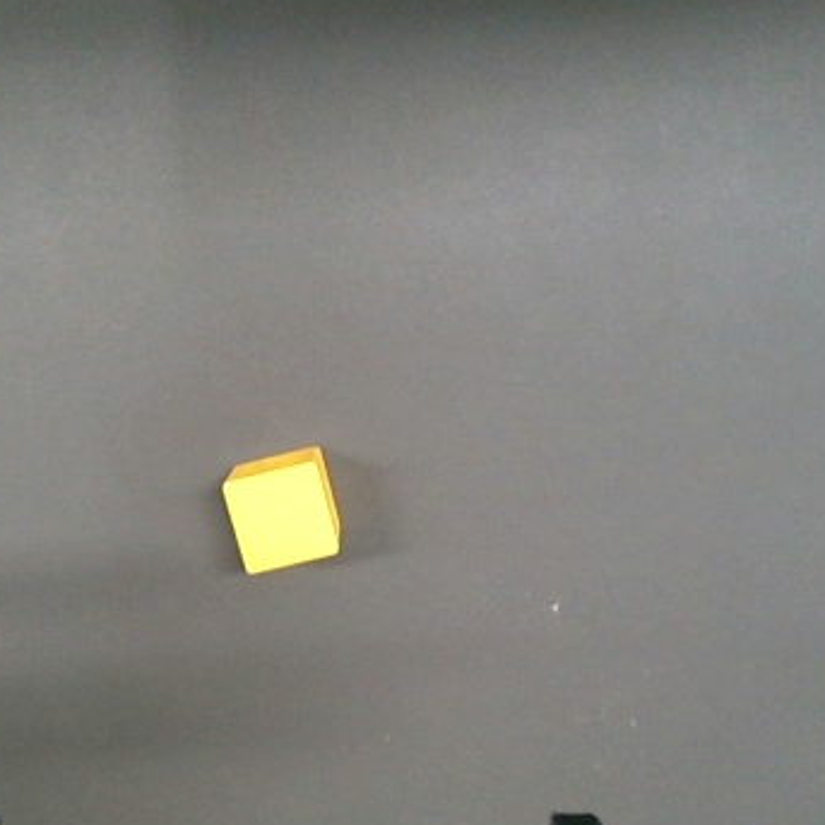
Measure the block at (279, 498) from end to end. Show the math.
Physical size ≈ 5.6 cm
Opposite edges: (269, 459), (296, 564)
Size in pixels = sqrt((296 - 269)^2 + (564 - 459)^2) = 108 px
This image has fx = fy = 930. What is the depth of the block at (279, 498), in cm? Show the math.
Depth = focal length * physical size / size in pixels = 930 * 5.6 / 108 = 48.2 cm
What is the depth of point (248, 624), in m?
0.543
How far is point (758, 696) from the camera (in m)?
0.544
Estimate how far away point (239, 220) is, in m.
0.492
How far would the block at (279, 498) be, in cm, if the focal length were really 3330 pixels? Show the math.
Depth = focal length * physical size / size in pixels = 3330 * 5.6 / 108 = 172.7 cm
